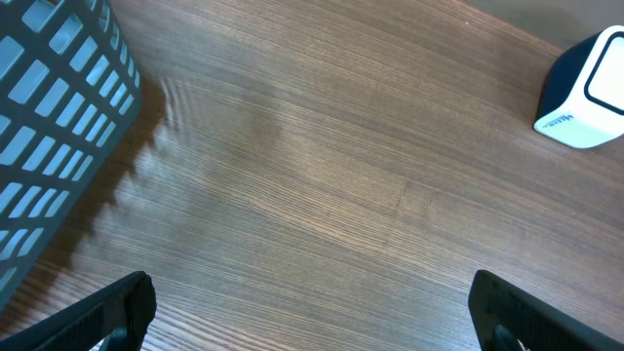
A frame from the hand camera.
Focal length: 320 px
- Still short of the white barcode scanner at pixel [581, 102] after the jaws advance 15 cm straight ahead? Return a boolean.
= True
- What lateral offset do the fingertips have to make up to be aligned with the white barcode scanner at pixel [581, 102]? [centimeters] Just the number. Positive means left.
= -31.9
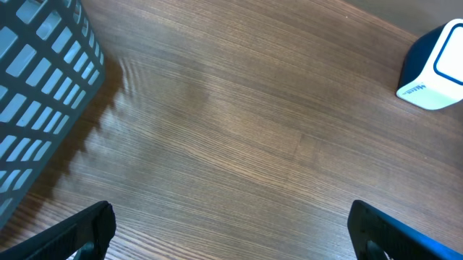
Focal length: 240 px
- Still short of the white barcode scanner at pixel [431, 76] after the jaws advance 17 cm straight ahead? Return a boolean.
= True
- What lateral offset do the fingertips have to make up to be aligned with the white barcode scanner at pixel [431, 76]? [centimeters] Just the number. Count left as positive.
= -31.9
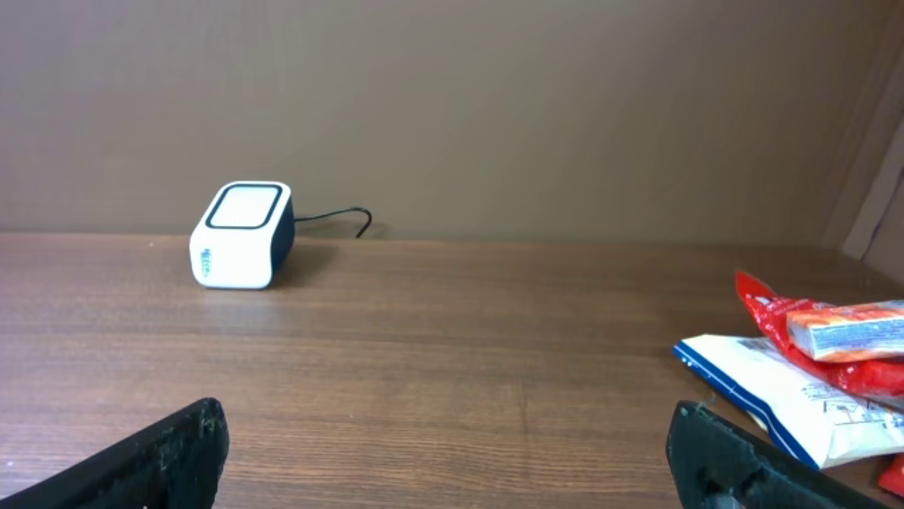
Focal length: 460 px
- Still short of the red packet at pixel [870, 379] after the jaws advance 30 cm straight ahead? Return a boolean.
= False
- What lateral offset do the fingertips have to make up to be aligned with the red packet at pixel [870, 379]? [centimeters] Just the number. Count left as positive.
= -26.8
